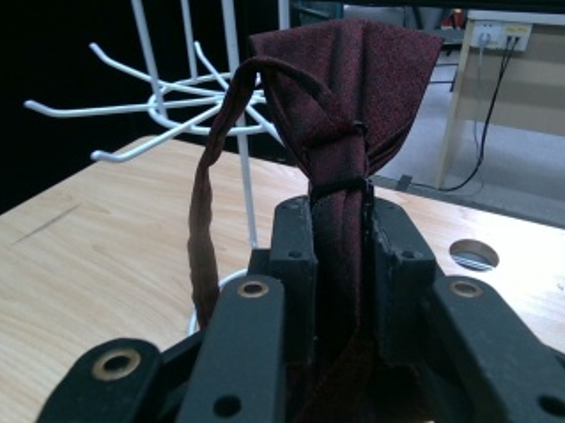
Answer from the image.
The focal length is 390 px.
Query: how far is pixel x=402, y=62 from pixel x=80, y=206 in real life
[metres]
Result: 0.50 meters
Query: how far is pixel x=447, y=220 from pixel x=71, y=287 in real life
[metres]
Result: 0.41 meters
Query: how far is pixel x=376, y=142 from pixel x=518, y=328 in real life
[metres]
Result: 0.06 meters
Query: What's the z-distance of pixel x=71, y=287 from the camera? [metres]
Result: About 0.40 meters.
Query: Find the distance between pixel x=80, y=206 and the camera. [metres]
Result: Roughly 0.51 meters from the viewpoint.
Query: Along the viewing direction, how far away is pixel x=518, y=328? [metres]
Result: Its depth is about 0.06 meters.
Query: which is nearer, pixel x=447, y=220 or pixel x=408, y=153
Result: Closer: pixel x=447, y=220
